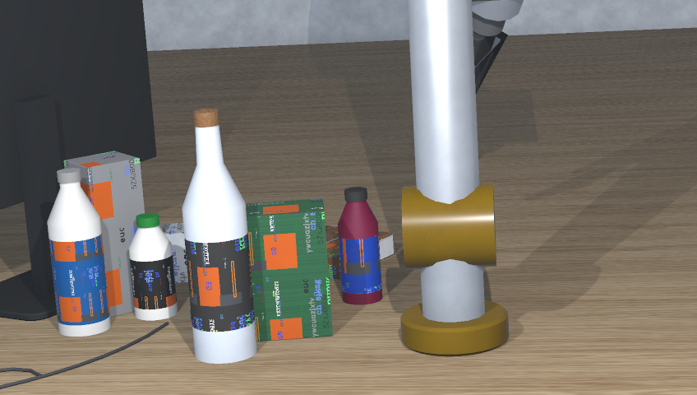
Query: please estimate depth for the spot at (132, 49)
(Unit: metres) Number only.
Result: 2.46
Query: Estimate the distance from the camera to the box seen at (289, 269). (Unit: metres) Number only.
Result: 2.05
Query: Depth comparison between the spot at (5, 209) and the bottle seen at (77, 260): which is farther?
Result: spot at (5, 209)
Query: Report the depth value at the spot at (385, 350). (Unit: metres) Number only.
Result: 2.00
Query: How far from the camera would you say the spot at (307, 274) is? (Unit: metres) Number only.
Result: 2.05
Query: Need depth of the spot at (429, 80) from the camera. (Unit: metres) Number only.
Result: 1.94
